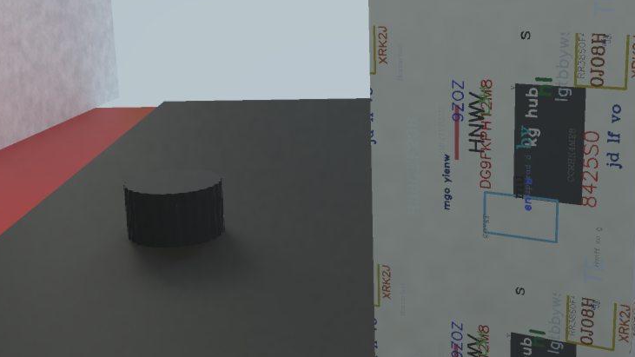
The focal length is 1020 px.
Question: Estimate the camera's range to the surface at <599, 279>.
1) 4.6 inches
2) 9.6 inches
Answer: 2)

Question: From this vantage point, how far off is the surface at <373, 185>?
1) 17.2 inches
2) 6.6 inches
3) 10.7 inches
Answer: 3)

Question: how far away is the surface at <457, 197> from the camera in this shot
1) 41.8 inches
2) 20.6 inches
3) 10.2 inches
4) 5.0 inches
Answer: 3)

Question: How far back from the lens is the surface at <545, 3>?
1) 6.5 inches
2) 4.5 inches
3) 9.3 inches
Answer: 3)

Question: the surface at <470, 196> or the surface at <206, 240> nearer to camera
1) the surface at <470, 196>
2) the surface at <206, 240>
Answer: 1)

